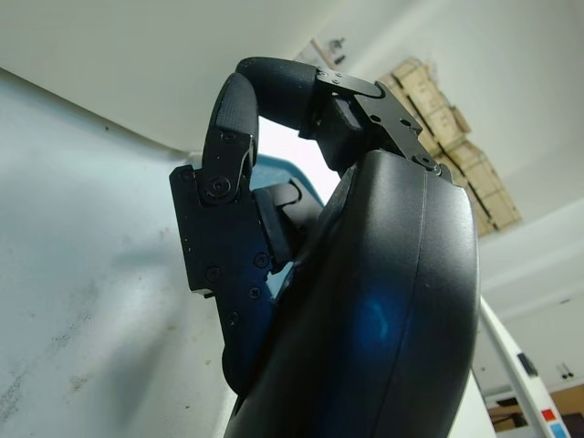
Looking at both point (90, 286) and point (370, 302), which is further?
point (90, 286)

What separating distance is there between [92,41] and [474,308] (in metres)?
0.163

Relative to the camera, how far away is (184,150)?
179 mm

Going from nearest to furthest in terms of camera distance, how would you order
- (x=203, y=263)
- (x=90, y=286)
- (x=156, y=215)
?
(x=203, y=263) → (x=90, y=286) → (x=156, y=215)

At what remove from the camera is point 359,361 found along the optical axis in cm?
4.9

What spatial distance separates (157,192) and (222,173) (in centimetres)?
9.1

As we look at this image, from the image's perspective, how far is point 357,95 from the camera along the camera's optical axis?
0.103 meters

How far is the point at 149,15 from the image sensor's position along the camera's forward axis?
0.115 meters

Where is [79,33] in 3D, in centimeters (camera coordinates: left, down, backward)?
(8.4, -7.5, -11.1)

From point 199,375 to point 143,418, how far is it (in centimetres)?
2.7

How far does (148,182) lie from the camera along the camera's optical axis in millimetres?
150

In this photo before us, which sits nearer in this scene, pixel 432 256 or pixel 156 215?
pixel 432 256

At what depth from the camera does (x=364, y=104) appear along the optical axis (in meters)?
0.099

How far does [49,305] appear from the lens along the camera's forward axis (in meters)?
0.091

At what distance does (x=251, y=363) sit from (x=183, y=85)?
137 millimetres

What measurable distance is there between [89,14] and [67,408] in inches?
5.59

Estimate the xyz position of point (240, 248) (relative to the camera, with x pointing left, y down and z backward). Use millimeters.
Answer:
(12, 9, -74)

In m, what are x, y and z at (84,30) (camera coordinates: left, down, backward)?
(0.082, -0.076, -0.111)

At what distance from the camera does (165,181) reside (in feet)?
0.528

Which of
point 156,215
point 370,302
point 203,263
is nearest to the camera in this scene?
point 370,302

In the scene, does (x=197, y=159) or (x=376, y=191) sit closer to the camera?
(x=376, y=191)

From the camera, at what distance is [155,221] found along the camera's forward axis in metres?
0.141

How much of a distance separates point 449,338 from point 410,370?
11 mm
